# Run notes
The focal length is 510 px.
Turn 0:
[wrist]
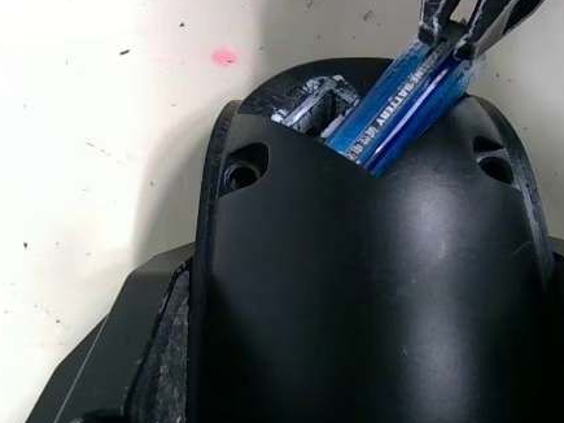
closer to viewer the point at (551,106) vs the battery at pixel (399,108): the battery at pixel (399,108)
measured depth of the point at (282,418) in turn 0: 7 cm
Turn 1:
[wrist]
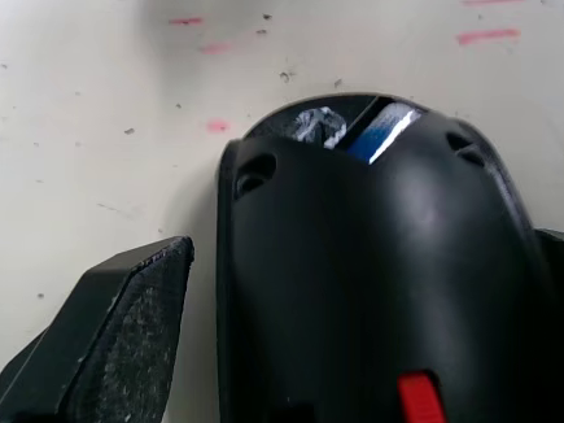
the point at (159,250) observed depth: 9 cm
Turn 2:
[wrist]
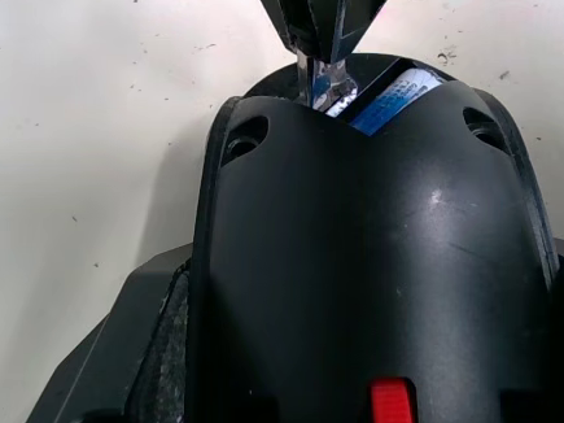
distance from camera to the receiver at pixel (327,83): 10 cm
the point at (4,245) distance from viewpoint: 11 cm
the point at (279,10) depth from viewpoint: 8 cm
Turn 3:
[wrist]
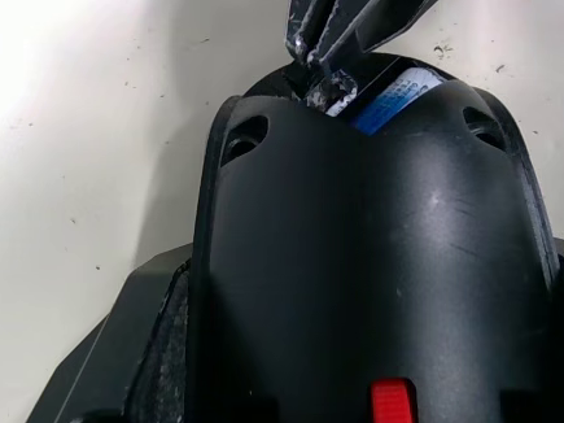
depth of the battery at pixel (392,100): 9 cm
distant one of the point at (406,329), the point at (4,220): the point at (4,220)
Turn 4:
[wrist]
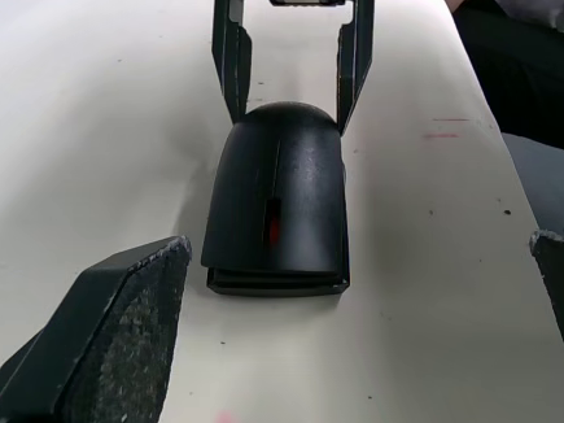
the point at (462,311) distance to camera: 20 cm
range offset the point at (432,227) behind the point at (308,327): 4 cm
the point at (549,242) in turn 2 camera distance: 8 cm
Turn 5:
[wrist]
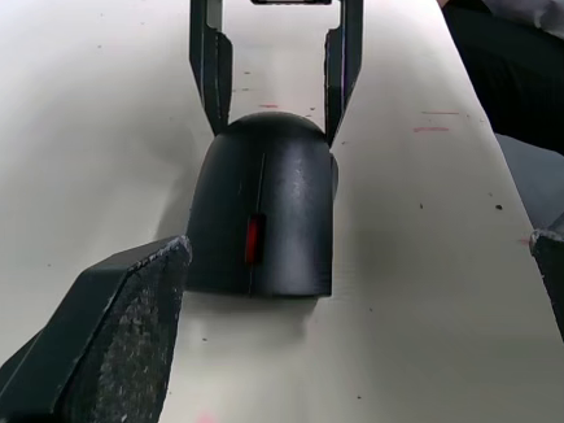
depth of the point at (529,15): 83 cm
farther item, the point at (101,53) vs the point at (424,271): the point at (101,53)
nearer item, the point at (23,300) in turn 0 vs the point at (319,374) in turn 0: the point at (319,374) in turn 0
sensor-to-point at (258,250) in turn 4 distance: 20 cm
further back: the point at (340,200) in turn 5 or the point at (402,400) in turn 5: the point at (340,200) in turn 5
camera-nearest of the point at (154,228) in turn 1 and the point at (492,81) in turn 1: the point at (154,228) in turn 1
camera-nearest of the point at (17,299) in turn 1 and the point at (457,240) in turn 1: the point at (457,240) in turn 1
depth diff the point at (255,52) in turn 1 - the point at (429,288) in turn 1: 8 cm
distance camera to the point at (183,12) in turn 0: 13 cm
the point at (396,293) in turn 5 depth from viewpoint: 20 cm
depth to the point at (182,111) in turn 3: 12 cm
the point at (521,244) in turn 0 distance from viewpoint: 8 cm
